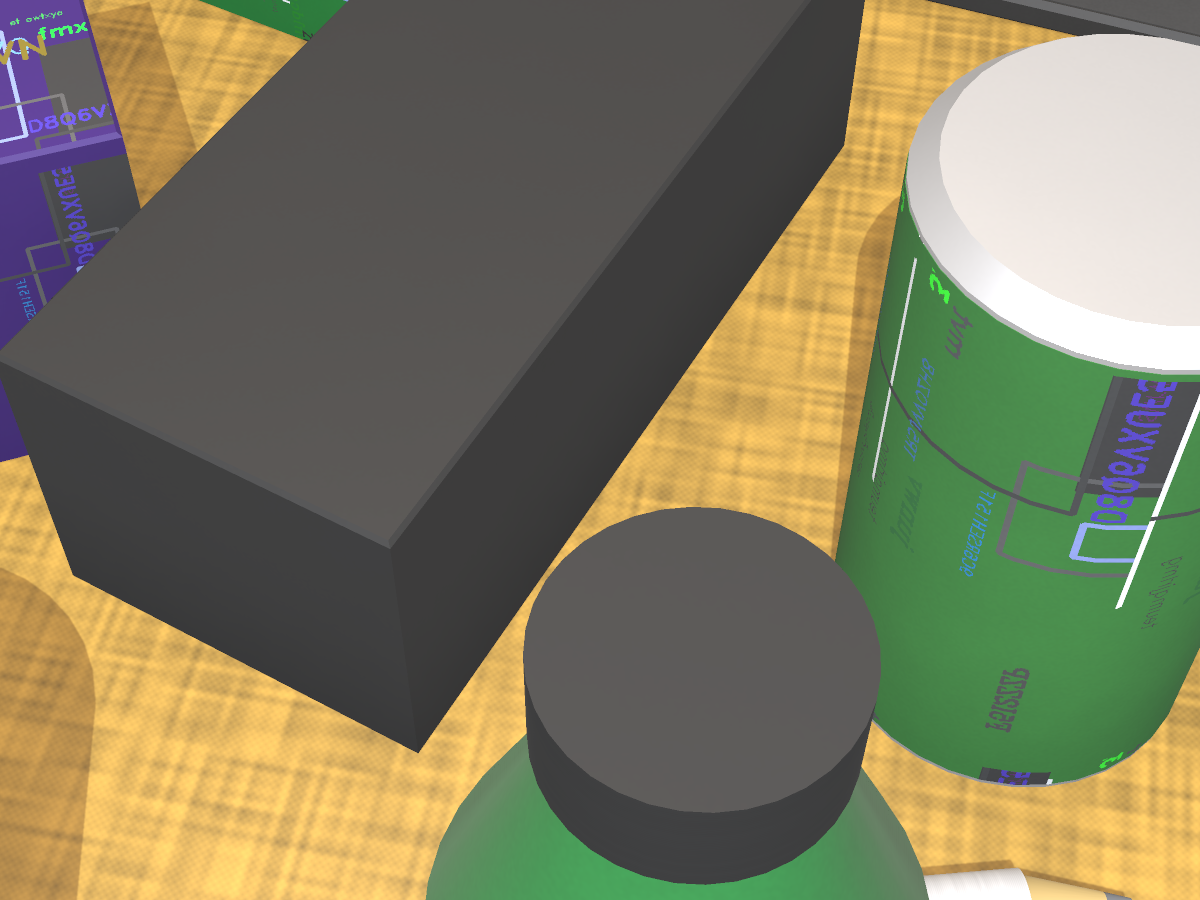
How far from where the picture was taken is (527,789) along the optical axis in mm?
180

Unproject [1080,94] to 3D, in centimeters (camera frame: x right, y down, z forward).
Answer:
(6.9, -5.1, 27.9)

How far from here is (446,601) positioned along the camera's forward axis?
0.33 metres

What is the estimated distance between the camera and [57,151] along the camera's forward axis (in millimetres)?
335

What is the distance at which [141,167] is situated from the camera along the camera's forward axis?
443 millimetres

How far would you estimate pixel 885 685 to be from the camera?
0.34m

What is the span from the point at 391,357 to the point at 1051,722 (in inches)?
4.96

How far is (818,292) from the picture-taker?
42.0 cm

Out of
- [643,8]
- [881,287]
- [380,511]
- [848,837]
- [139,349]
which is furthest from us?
[881,287]

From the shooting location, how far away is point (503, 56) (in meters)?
0.37

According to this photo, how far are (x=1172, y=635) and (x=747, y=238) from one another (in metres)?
0.14

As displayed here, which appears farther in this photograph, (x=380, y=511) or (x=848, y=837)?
(x=380, y=511)

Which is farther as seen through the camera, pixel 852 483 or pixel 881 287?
pixel 881 287

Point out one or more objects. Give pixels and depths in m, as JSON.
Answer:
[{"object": "can", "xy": [1038, 416], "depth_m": 0.267}]

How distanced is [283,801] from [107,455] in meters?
0.07

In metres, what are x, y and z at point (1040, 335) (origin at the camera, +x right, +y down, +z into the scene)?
(0.058, -0.015, 0.256)

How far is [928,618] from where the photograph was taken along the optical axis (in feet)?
1.03

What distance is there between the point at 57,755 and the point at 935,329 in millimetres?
179
